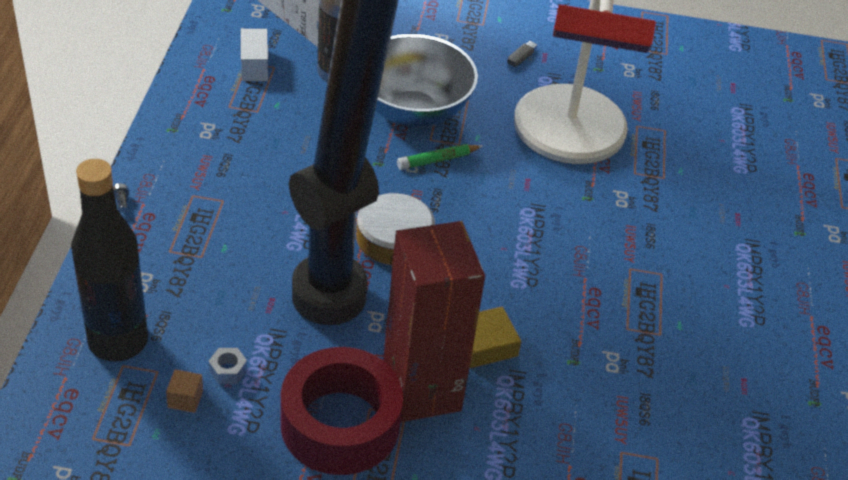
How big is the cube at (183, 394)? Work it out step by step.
Physical size ≈ 3.5 cm
Edges: (181, 409), (187, 372)
Size in pixels = √((187 - 181)² + (409 - 372)²) = 37 px
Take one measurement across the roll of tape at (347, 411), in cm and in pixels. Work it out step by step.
Physical size ≈ 11.1 cm
Edges: (281, 411), (401, 411)
Size in pixels = 401 - 281 = 120 px
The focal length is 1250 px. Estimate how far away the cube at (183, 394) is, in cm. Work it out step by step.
Depth = focal length × physical size / size in pixels = 1250 × 3.5 / 37 = 118.2 cm
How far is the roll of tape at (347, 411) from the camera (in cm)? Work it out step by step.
Depth = focal length × physical size / size in pixels = 1250 × 11.1 / 120 = 115.6 cm
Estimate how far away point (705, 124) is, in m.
1.572
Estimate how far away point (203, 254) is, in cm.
134.7
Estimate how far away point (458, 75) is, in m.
1.549
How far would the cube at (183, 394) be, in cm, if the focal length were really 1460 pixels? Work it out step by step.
Depth = focal length × physical size / size in pixels = 1460 × 3.5 / 37 = 138.1 cm
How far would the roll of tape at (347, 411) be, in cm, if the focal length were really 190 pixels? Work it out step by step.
Depth = focal length × physical size / size in pixels = 190 × 11.1 / 120 = 17.6 cm
